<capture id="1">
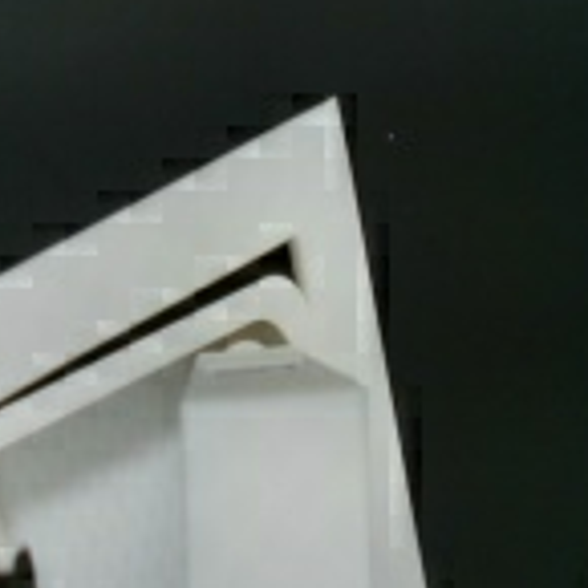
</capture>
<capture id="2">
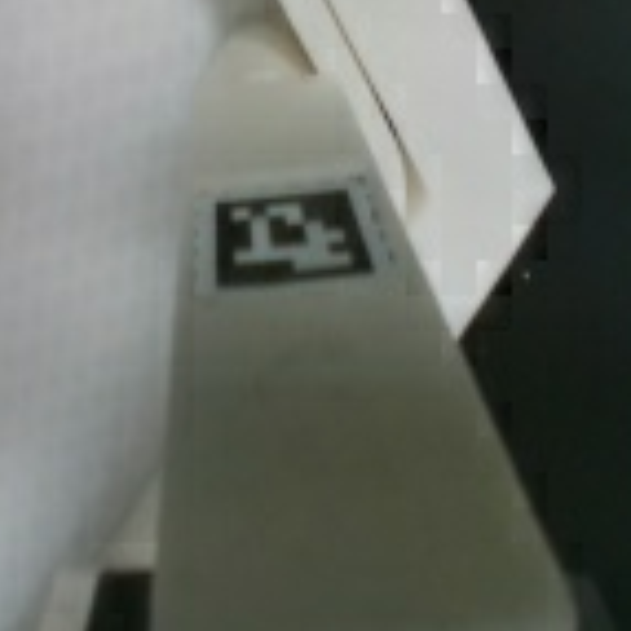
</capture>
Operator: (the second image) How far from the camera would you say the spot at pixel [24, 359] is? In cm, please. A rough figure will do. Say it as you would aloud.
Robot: eighteen centimetres
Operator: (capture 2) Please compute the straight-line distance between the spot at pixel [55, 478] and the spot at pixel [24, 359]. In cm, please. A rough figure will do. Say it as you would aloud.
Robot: two centimetres
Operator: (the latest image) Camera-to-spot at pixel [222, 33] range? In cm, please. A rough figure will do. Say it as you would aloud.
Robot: seventeen centimetres
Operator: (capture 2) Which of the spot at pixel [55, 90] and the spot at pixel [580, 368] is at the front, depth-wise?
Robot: the spot at pixel [55, 90]
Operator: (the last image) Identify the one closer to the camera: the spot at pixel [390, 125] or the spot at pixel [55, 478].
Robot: the spot at pixel [390, 125]
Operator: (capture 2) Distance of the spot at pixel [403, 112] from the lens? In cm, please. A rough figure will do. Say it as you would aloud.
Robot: fifteen centimetres
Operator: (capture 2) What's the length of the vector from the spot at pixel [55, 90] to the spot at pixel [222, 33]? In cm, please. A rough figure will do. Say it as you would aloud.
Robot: four centimetres
